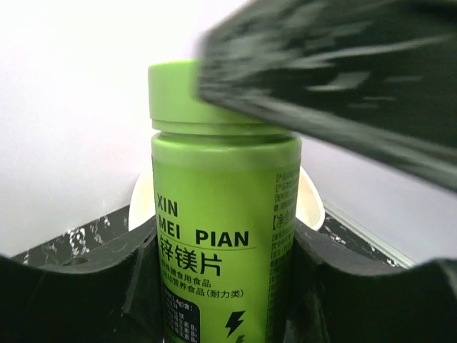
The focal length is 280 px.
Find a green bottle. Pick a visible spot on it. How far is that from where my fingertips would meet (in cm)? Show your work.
Where the fingertips would meet: at (225, 210), depth ≈ 14.9 cm
Green bottle: at (222, 215), depth ≈ 7.5 cm
Ahead = object depth − fingertip depth = 7.5 − 14.9 = -7.4 cm
Right of the fingertips ≈ 0.0 cm
Down from the fingertips ≈ -0.8 cm
Straight-line distance = √(ahead² + right² + down²) = √((-7.4)² + 0.0² + (-0.8)²) = 7.4 cm
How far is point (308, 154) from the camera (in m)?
0.85
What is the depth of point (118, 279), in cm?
6.7
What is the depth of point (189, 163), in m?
0.07
